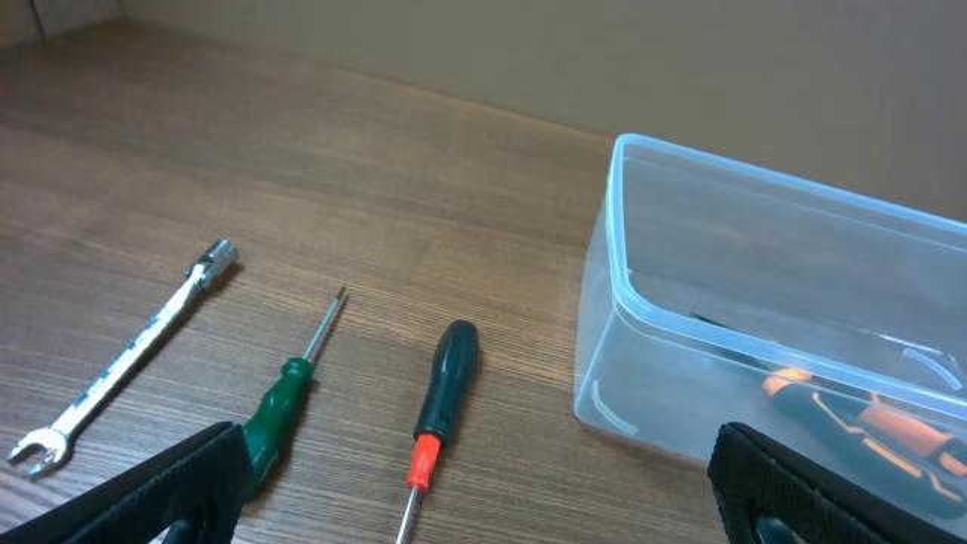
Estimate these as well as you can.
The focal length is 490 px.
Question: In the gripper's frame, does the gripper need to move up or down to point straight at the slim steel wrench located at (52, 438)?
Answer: The gripper should go down.

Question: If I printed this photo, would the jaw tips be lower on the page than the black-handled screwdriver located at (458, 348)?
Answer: Yes.

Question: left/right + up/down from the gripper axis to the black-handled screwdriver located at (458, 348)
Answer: Go 14 mm left and 83 mm down.

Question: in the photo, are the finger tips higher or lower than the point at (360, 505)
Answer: The finger tips are higher in the photo.

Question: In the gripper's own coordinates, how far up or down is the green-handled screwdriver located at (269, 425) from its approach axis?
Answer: It's 86 mm down in the gripper's frame.

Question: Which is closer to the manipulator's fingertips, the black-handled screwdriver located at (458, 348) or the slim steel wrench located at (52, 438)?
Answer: Go with the black-handled screwdriver.

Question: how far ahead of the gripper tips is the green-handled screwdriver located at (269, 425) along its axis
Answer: Roughly 96 mm.

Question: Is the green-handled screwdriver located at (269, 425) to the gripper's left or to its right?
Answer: My answer: left.

